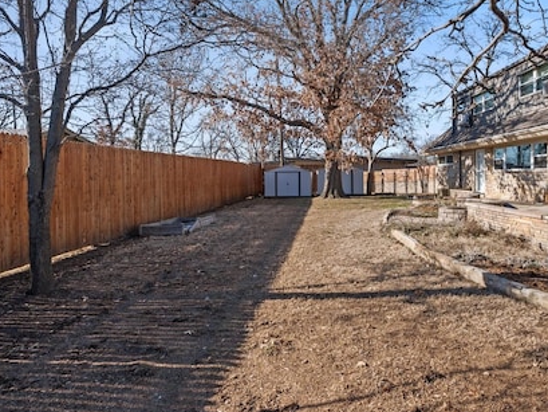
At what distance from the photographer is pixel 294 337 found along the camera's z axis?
11.9ft

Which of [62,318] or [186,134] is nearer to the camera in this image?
[62,318]

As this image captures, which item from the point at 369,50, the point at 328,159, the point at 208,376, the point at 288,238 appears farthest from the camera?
the point at 328,159

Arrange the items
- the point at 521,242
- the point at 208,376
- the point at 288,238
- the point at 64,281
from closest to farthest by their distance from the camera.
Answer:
the point at 208,376 → the point at 64,281 → the point at 521,242 → the point at 288,238

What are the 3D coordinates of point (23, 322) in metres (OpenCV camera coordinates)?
(-2.28, 1.06, 4.25)

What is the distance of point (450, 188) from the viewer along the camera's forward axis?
1843cm

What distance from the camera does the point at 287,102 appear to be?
60.7ft

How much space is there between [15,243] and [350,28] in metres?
14.8

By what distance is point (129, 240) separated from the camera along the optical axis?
8.87 metres

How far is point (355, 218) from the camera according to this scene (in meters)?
11.8

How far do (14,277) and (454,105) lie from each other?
584 cm

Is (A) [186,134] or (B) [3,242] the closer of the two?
(B) [3,242]

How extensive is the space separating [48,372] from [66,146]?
4958 mm

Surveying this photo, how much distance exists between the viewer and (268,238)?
8938 mm

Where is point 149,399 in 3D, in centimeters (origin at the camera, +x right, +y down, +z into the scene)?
(-75, 118, 279)

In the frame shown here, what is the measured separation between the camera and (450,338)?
3.41 m

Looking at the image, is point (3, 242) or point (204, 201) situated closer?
point (3, 242)

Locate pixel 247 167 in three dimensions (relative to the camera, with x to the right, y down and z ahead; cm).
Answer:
(-138, -213, 2319)

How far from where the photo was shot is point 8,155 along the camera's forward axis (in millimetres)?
6069

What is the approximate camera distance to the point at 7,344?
3762 millimetres

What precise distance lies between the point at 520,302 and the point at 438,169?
56.5 feet

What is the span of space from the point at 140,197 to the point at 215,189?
6548mm

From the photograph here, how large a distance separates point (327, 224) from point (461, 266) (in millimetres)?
5562
